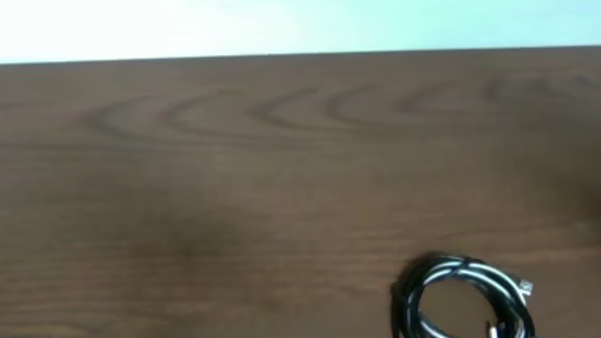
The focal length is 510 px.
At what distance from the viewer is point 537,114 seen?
72.9cm

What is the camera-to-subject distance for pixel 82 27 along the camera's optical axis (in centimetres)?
59.3

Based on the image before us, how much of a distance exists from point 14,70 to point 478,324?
598 mm

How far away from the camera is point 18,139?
1.792 feet

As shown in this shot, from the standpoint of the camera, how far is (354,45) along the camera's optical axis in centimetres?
72.3

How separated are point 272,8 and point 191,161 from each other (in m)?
0.219

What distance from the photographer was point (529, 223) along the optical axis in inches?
24.11

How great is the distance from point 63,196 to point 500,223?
48.6 cm

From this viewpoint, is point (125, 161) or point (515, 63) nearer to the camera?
point (125, 161)

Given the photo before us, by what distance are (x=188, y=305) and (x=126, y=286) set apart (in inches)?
2.42

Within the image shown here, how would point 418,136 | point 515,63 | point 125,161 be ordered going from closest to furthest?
point 125,161 → point 418,136 → point 515,63

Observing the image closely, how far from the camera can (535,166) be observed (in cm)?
67.0

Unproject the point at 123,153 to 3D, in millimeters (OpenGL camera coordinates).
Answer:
(-197, 16, -561)

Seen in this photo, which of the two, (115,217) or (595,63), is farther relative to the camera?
(595,63)

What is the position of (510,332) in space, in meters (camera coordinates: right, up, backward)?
(0.206, -0.161, -0.509)

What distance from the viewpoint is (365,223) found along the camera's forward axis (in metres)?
0.568

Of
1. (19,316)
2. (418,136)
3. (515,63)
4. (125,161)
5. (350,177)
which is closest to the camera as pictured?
(19,316)

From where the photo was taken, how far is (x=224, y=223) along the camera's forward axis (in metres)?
0.534

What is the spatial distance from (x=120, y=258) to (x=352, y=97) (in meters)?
0.358

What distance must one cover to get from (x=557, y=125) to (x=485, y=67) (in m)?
0.130

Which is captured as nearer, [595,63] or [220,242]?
[220,242]

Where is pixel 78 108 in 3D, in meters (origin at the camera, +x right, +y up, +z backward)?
(-0.260, 0.071, -0.586)

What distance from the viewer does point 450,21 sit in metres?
0.734
